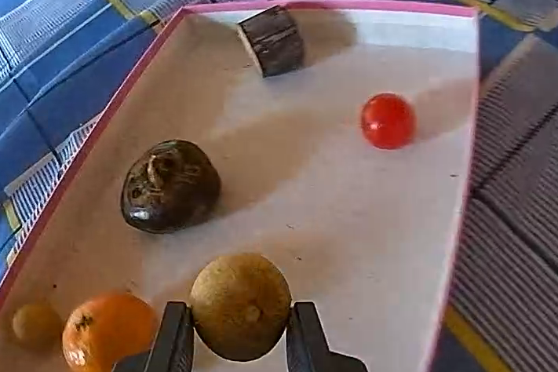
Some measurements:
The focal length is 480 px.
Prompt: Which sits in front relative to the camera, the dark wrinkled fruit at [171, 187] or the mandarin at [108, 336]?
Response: mandarin

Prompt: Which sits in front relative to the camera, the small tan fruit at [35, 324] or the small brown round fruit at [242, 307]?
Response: small brown round fruit

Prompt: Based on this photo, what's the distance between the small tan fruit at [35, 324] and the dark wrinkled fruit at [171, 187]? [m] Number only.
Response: 0.092

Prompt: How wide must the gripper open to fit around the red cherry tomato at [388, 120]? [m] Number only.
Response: 0.026

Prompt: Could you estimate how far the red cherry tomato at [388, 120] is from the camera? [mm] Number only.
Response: 205

